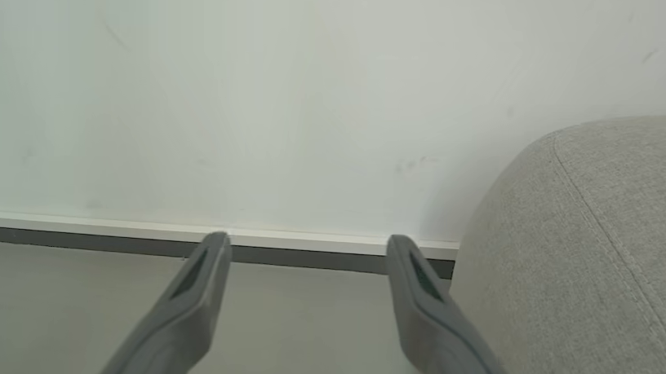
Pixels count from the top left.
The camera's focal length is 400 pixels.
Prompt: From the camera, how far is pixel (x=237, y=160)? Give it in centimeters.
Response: 54.1

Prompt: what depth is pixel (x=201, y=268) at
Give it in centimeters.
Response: 9.1

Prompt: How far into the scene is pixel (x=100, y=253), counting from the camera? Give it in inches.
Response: 26.2

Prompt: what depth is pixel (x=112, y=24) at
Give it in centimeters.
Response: 45.3

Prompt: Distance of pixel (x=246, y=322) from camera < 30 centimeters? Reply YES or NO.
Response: NO

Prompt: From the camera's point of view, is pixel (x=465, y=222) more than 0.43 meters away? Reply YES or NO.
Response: YES

